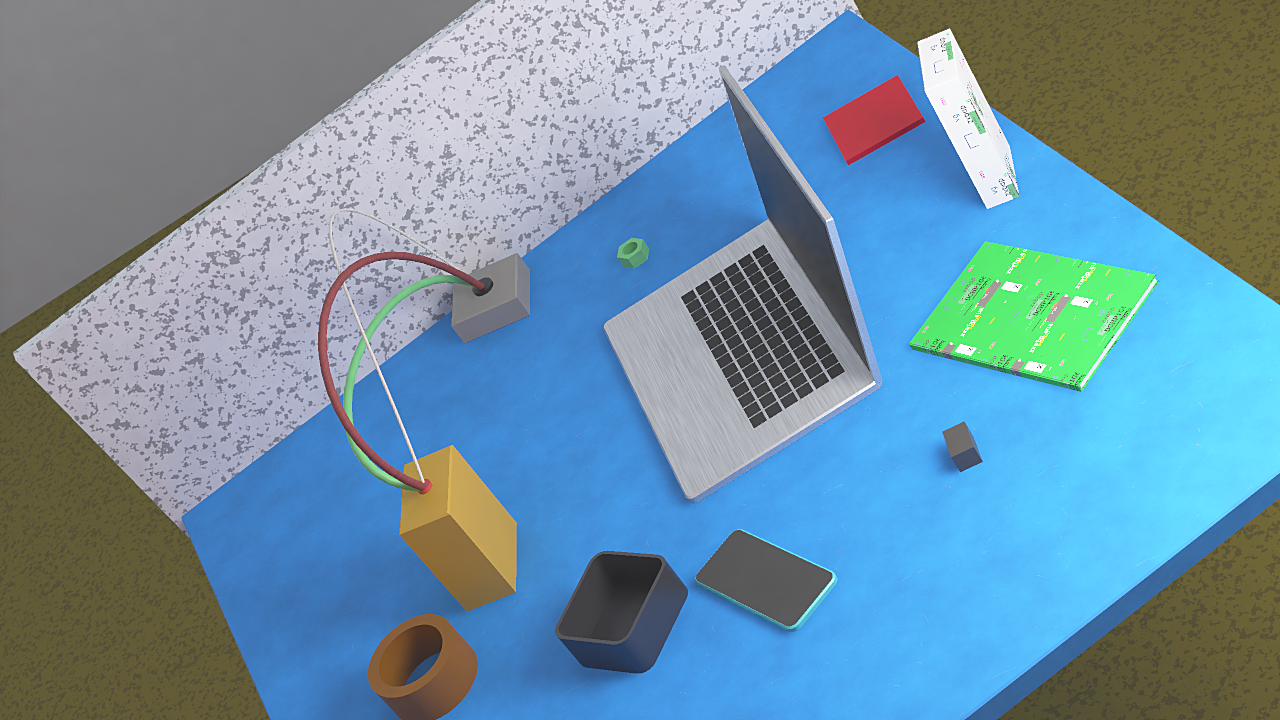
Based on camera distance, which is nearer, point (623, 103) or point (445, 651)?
point (445, 651)

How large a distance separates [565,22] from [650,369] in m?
0.453

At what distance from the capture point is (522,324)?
2588 millimetres

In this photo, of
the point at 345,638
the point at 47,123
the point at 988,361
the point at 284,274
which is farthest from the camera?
the point at 47,123

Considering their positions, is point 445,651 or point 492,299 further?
point 492,299

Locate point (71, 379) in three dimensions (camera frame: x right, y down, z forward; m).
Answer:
(-0.660, 0.023, 2.517)

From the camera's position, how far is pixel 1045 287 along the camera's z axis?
7.155 ft

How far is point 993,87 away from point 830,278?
5.268 feet

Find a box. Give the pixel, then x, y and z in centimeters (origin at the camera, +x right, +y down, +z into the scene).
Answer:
(967,118), at (33.8, -24.9, 223.9)

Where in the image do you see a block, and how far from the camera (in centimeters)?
[962,446], 206.6 centimeters

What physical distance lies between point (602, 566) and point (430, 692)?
0.213m

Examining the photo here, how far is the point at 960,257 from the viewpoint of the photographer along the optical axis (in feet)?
7.509

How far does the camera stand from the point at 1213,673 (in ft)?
8.817

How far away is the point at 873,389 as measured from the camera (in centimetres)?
220.7

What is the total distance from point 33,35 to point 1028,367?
2.947 metres

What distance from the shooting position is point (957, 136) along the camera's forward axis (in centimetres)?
225.5

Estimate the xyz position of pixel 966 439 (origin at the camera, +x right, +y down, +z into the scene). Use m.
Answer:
(0.312, 0.076, 2.070)

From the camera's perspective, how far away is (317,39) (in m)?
4.649

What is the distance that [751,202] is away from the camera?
8.310 feet
